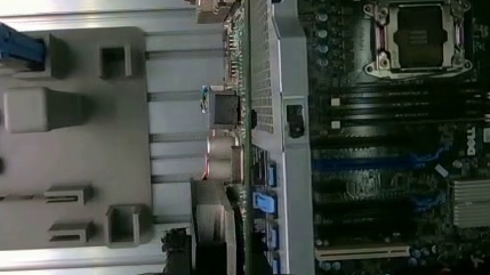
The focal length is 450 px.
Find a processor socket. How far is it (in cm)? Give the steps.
Pixel: (417, 29)
Edge pixels: (373, 39), (463, 35)
Apparent span = sqrt((463 - 373)^2 + (39 - 35)^2) = 90 px
Real span ≈ 8.5 cm
Depth = focal length * real span / apparent span = 450 * 8.5 / 90 = 42.5 cm
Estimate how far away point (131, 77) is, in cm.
42.6
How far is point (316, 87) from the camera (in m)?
0.41
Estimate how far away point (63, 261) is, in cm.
43.8
